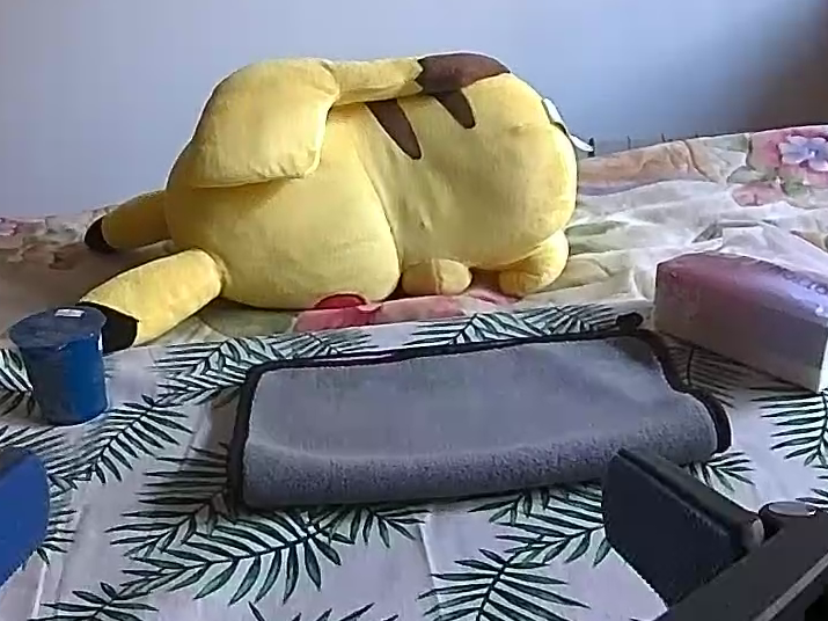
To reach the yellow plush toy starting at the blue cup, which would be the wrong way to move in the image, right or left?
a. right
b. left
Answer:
b
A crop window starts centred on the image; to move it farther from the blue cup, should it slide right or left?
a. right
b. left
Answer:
a
